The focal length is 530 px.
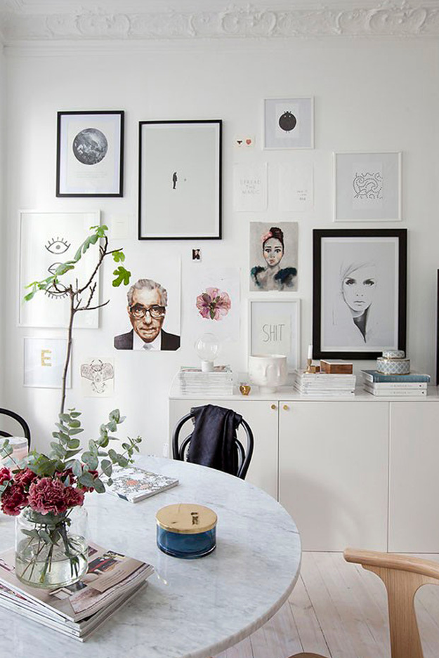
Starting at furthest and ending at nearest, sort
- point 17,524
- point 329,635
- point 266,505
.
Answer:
point 329,635 > point 266,505 > point 17,524

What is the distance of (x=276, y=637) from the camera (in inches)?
82.7

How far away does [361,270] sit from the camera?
3223 millimetres

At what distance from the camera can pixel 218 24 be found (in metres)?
3.17

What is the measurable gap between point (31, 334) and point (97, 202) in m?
0.91

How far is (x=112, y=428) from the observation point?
115cm

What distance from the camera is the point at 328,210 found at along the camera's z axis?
325cm

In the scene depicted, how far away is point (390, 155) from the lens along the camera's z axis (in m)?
3.23

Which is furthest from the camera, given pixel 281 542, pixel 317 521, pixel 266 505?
pixel 317 521

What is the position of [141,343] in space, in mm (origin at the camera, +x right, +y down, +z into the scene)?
(-483, 92, 3254)

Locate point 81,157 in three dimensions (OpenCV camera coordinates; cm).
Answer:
(-85, -104, 324)

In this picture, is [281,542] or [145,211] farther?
[145,211]

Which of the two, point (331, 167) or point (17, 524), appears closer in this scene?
point (17, 524)

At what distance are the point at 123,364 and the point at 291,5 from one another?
229 cm

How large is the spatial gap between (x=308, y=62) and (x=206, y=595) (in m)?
3.10

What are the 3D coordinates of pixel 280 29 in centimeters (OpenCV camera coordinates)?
(36, -177, 320)

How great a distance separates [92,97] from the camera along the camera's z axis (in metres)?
3.25

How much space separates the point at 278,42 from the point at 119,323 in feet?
6.36

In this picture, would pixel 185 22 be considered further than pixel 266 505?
Yes

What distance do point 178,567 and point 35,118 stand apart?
2943 mm

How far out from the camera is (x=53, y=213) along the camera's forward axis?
3.24 meters

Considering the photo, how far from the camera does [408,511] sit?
112 inches

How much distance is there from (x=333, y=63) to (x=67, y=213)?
1.84 meters
